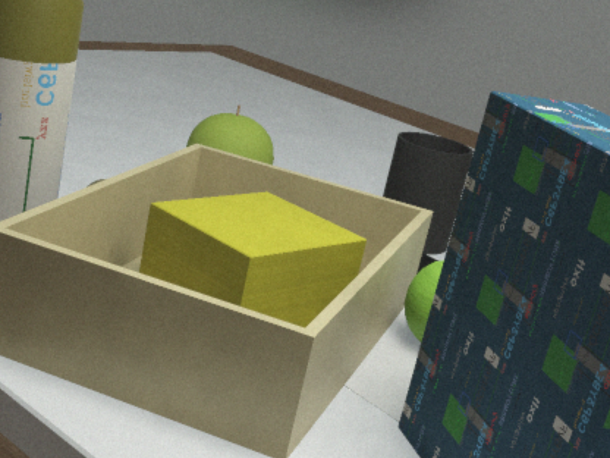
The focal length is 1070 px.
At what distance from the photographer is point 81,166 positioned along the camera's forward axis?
1009mm

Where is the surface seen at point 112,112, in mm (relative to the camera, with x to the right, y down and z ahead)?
(-224, -135, 1237)

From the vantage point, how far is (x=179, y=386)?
583 mm

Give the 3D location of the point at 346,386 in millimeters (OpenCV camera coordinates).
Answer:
(26, 100, 679)

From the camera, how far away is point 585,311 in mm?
481

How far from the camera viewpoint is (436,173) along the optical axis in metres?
0.95

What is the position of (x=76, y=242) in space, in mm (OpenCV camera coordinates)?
(-150, 9, 699)

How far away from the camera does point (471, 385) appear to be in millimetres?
566

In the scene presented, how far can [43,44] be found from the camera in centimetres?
68.1

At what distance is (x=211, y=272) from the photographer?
2.263 ft

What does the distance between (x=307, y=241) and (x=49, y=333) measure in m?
0.19

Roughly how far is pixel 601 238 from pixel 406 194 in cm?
48.5

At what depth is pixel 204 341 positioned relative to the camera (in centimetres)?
57.1

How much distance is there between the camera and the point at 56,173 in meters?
0.73
